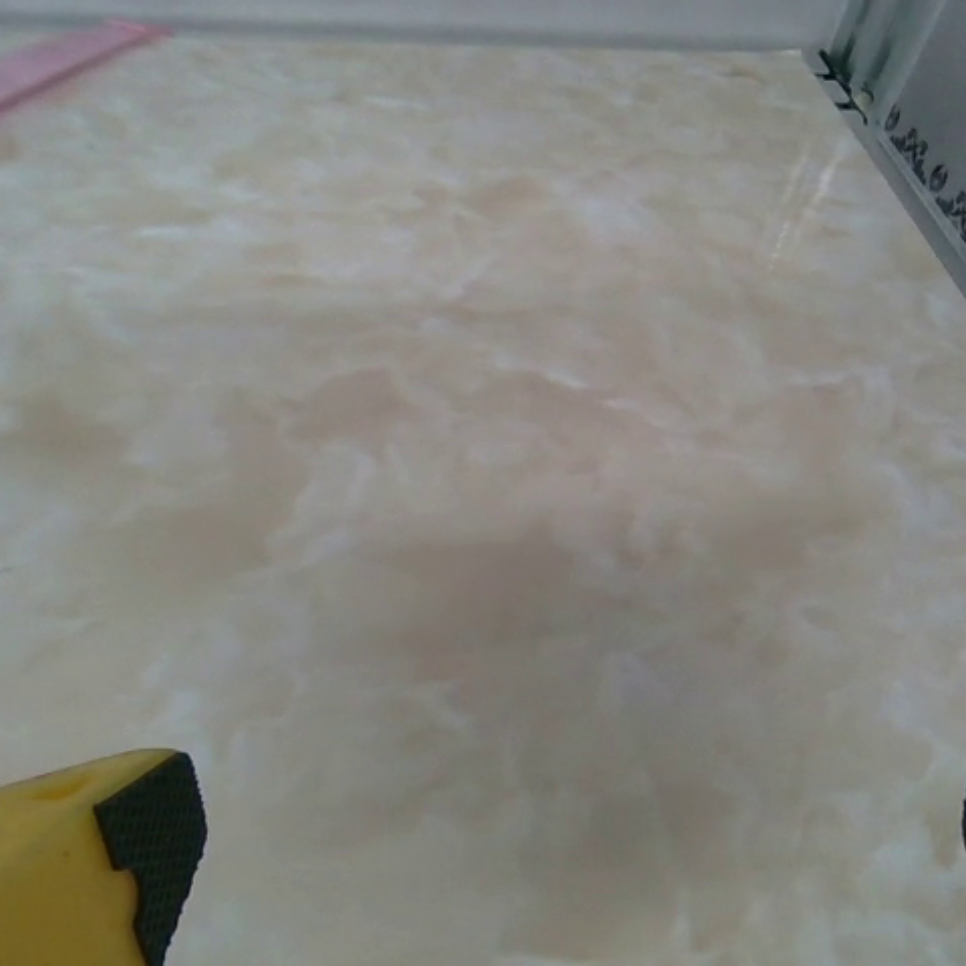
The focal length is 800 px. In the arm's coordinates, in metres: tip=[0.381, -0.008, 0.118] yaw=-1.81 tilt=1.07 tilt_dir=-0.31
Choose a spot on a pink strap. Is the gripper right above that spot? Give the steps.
Pink strap: at (33, 69)
Spot straight below the gripper: (523, 918)
Error right in the image ≈ -0.216 m
Error up in the image ≈ 0.302 m
Image right, in the arm's axes = (cos(yaw), sin(yaw)) = (cos(-1.81), sin(-1.81)) = (-0.237, -0.972)
Image up, in the arm's axes = (-sin(yaw), cos(yaw)) = (0.972, -0.237)
Move = error right × image right + error up × image up = -0.216 × (-0.237, -0.972) + 0.302 × (0.972, -0.237) = (0.345, 0.138) m
New position = tip + move = (0.381, -0.008) + (0.345, 0.138) = (0.726, 0.130) m
Length of the move = √(0.345² + 0.138²) = 0.372 m
Lined up (within 0.02 m)? 0.372 ≥ 0.02, so no
